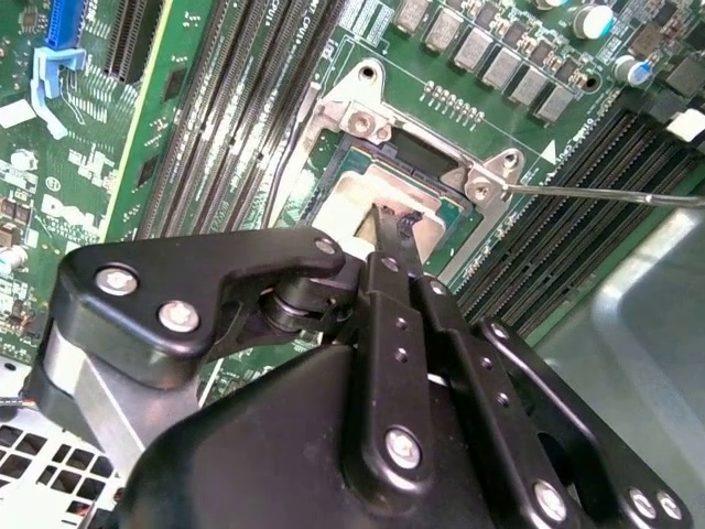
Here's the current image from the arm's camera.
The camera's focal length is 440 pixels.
the point at column 132, row 460 vs the point at column 575, row 417 farther: the point at column 575, row 417
camera-to-point at column 238, row 258 distance: 9.1 centimeters
distance from the point at column 132, row 460 to the point at column 595, row 214: 15.9 centimeters
distance camera to the point at column 55, row 92: 13.0 centimeters
